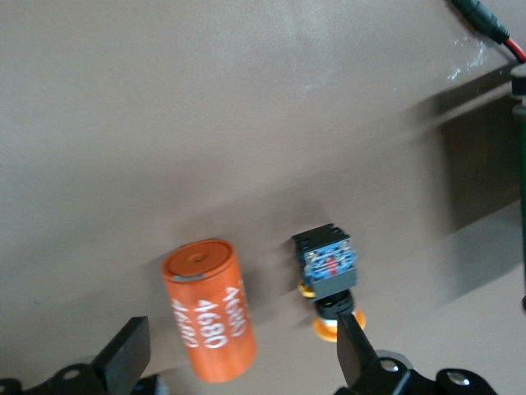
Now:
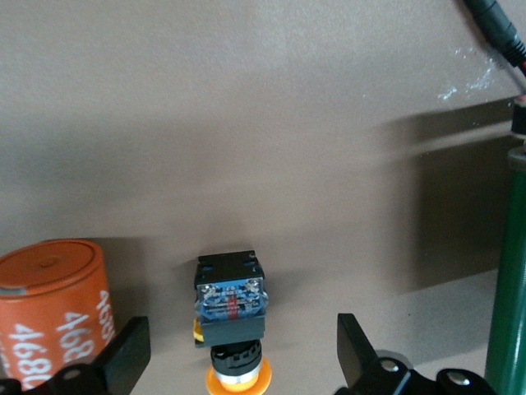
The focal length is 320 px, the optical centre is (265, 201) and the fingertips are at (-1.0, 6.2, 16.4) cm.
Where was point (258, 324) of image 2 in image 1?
[352, 275]
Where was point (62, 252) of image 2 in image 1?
[203, 249]
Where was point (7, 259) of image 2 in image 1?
[171, 260]
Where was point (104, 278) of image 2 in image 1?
[238, 262]
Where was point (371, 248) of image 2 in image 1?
[417, 204]
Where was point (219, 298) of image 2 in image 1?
[322, 260]
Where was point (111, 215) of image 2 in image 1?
[226, 217]
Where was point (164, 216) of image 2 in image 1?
[264, 210]
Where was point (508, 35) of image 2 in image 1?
[492, 24]
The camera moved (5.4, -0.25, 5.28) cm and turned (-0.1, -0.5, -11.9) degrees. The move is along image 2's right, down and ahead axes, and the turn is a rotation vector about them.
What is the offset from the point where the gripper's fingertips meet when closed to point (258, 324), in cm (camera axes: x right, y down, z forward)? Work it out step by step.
Match in image 1: (352, 275)
Lens distortion: small
Corrected for the turn = (352, 275) rotated by (0.1, 0.5, 11.9) degrees = (338, 291)
Parallax in x = 338 - 258 = 80 px
Pixels from centre = 338 - 265 = 73 px
Depth = (focal length * move right - pixels from centre * move ahead) / parallax = (320 * 5.4 - 73 * 5.28) / 80 = (1728 - 385.44) / 80 = 1342.56 / 80 = 16.8 cm
Right of the camera = (x - centre x) * depth / focal length = (258 - 265) * 16.8 / 320 = -0.4 cm
Down from the camera = (y - centre y) * depth / focal length = (324 - 201) * 16.8 / 320 = 6.5 cm
Offset = (right, down, depth) - fingertips = (-0.4, 6.5, 16.8) - (-1.0, 6.2, 16.4) = (0.6, 0.3, 0.4) cm
If I closed now, would that point be between the fingertips? yes
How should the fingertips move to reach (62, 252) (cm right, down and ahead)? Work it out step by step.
Match in image 1: (203, 249)
Lens distortion: small
Corrected for the turn = (203, 249) rotated by (0.1, 0.5, 11.9) degrees = (197, 235)
Parallax in x = 197 - 62 = 135 px
Pixels from centre = 197 - 265 = -68 px
Depth = (focal length * move right - pixels from centre * move ahead) / parallax = (320 * 5.4 - (-68) * 5.28) / 135 = (1728 - (-359.04)) / 135 = 2087.04 / 135 = 15.5 cm
Right of the camera ~ -10.0 cm
Down from the camera ~ 2.5 cm
Offset = (right, down, depth) - fingertips = (-10.0, 2.5, 15.5) - (-1.0, 6.2, 16.4) = (-9.0, -3.7, -0.9) cm
If I closed now, would that point be between the fingertips? no
